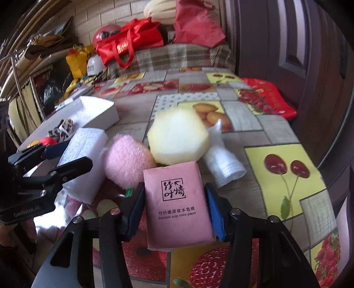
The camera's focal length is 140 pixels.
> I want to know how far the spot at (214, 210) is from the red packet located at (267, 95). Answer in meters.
0.653 m
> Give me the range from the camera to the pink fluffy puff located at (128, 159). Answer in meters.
0.137 m
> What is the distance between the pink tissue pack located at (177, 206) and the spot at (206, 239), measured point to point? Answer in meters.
0.033 m
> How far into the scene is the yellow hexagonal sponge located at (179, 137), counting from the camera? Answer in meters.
0.128 m
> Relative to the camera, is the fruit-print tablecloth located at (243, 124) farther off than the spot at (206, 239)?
yep
